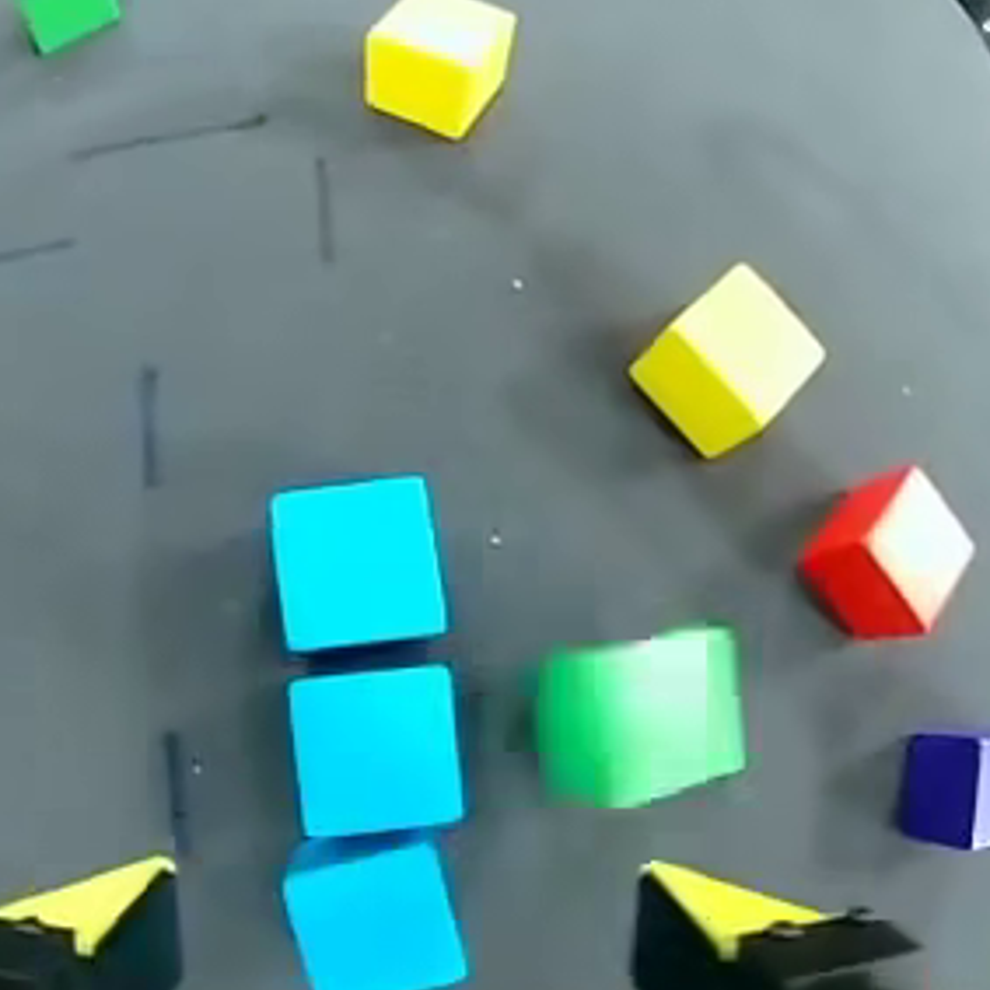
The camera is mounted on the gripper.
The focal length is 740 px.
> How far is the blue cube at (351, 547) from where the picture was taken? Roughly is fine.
around 14 cm
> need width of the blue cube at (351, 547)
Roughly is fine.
around 3 cm
